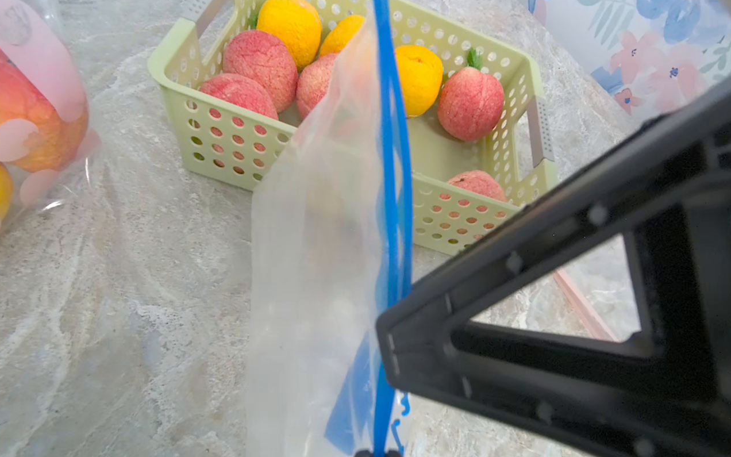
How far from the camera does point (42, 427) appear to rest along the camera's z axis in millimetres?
203

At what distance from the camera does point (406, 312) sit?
0.273ft

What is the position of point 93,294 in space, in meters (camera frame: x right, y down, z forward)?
(-0.168, 0.039, 0.245)

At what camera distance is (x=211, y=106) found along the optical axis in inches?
9.95

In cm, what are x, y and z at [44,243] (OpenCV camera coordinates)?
(-20.4, 0.9, 25.3)

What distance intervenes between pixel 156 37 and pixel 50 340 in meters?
0.277

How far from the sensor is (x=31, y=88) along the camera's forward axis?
0.692 feet

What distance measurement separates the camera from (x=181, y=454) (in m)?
0.213

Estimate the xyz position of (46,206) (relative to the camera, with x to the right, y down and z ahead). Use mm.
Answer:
(-212, -13, 266)

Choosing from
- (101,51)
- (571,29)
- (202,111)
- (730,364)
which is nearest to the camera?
(730,364)

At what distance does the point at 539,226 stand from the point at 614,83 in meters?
0.722

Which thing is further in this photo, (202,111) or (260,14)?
(260,14)

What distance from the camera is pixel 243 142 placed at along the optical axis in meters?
0.275

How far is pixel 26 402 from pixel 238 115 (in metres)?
0.187

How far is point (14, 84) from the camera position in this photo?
20.4 centimetres

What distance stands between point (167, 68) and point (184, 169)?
0.080 meters

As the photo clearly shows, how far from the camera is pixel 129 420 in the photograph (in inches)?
8.46

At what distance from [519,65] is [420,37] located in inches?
4.14

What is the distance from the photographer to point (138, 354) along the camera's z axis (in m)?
0.233

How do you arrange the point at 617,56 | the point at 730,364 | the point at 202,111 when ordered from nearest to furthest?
the point at 730,364 < the point at 202,111 < the point at 617,56

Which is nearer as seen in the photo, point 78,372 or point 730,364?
point 730,364

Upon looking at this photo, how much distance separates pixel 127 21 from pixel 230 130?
0.212 meters

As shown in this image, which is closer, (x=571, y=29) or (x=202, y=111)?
(x=202, y=111)
